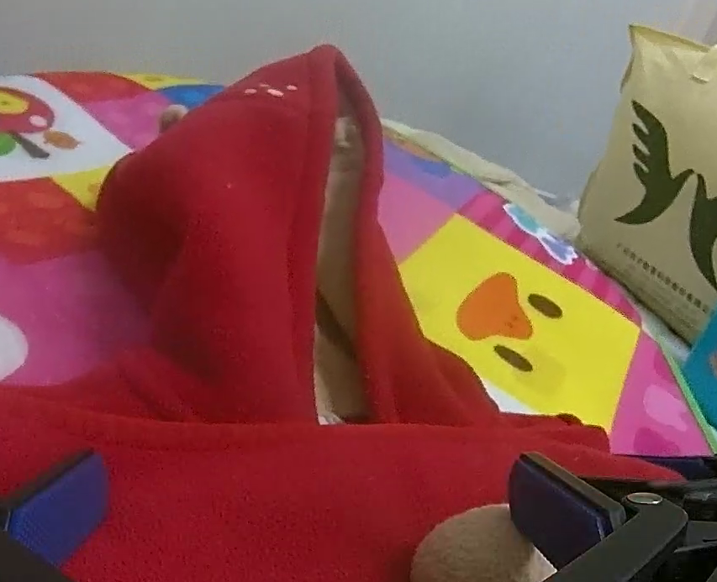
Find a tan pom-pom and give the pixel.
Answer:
(463,561)

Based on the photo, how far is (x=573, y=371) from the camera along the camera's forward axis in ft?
1.422

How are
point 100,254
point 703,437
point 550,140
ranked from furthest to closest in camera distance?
1. point 550,140
2. point 703,437
3. point 100,254

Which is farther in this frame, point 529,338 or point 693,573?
point 529,338

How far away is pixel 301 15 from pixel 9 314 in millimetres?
827

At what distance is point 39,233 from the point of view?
12.11 inches

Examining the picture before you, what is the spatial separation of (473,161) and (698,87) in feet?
1.268

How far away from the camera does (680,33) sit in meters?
1.582

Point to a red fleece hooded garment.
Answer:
[254,476]

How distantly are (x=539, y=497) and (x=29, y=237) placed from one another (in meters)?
0.288

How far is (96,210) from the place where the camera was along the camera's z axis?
334mm

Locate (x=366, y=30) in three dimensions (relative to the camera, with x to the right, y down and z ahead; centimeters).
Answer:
(1.8, -45.1, 101.6)

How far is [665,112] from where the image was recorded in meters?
0.822

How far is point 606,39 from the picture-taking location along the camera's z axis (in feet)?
4.595

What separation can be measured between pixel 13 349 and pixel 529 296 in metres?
0.393

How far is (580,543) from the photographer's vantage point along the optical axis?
10.1 centimetres

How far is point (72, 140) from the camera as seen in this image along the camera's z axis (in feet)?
1.429

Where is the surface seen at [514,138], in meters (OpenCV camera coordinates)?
(0.371, -0.362, 1.420)

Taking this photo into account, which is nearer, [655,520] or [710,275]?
[655,520]
